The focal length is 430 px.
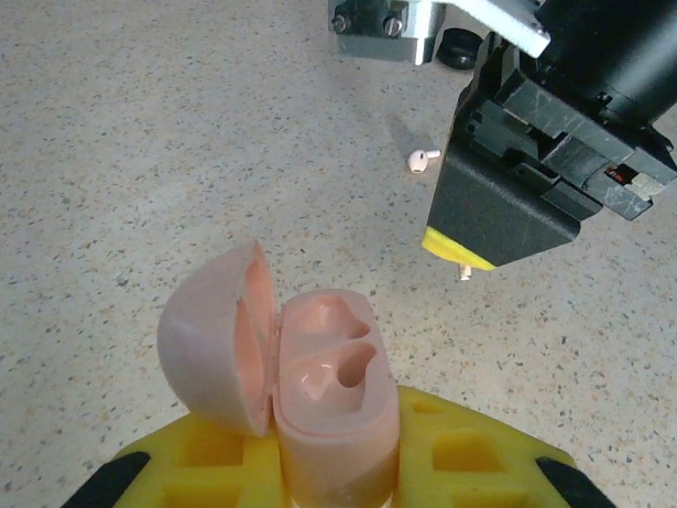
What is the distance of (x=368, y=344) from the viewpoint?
8.1 cm

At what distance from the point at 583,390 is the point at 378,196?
164mm

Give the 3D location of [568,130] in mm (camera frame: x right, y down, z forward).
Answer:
(66, -36, 123)

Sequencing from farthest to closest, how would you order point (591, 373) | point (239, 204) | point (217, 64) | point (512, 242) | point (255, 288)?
point (217, 64)
point (239, 204)
point (591, 373)
point (512, 242)
point (255, 288)

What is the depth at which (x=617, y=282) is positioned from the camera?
0.270 metres

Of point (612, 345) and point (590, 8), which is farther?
point (612, 345)

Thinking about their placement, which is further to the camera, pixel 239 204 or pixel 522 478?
pixel 239 204

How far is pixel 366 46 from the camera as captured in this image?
0.152 meters

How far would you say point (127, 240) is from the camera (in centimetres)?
24.5

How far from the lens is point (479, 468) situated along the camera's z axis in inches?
2.59

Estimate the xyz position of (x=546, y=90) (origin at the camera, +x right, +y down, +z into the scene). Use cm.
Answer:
(5.8, -4.5, 11.8)

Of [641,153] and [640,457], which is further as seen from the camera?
[640,457]

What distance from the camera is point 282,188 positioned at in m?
0.283

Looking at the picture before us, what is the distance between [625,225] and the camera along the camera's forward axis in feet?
0.985

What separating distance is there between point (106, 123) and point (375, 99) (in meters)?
0.206

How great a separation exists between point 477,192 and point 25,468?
0.213 metres

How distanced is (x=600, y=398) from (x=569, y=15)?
0.611 ft

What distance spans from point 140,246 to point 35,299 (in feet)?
0.187

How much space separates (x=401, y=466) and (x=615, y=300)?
0.844 feet

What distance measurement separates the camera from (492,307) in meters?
0.248

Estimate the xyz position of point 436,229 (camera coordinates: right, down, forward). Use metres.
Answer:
(0.041, -0.010, 0.178)

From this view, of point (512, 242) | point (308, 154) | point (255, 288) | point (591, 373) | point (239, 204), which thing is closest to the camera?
point (255, 288)

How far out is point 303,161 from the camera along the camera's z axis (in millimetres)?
300
